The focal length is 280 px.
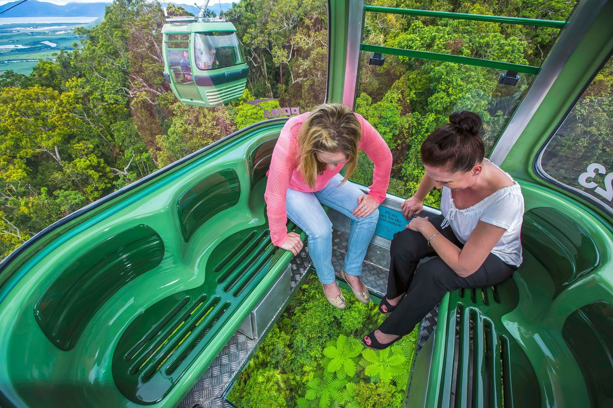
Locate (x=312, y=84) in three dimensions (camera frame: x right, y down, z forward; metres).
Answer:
(0.15, -2.77, 6.43)

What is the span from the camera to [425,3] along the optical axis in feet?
19.3

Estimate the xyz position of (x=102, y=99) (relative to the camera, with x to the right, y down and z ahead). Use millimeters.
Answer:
(-8965, -4571, 12180)

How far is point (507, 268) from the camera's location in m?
1.31

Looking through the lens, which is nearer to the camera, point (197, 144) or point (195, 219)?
point (195, 219)

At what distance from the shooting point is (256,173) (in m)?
1.93

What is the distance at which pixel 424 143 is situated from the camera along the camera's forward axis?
1.07 meters

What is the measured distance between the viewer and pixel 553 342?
117 centimetres

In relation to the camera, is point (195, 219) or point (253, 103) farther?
point (253, 103)

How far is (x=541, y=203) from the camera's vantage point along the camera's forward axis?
4.82 ft

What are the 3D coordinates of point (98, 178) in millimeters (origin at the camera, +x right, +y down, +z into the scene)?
(-10064, -1228, 13398)

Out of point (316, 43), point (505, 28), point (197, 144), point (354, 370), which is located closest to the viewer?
point (354, 370)

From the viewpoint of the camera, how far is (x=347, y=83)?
2.12m

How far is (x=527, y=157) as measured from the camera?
1.68 m

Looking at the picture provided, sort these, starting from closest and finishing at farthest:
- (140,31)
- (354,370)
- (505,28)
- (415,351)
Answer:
(415,351), (354,370), (505,28), (140,31)

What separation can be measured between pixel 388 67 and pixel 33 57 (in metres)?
6.73

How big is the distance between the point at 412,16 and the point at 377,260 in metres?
1.67

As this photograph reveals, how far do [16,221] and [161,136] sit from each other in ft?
21.6

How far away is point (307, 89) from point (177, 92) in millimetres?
3277

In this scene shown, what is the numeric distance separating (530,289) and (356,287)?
92 cm

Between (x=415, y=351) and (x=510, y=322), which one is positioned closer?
(x=510, y=322)

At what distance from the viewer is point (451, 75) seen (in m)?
2.20

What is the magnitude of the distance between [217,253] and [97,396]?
794 millimetres
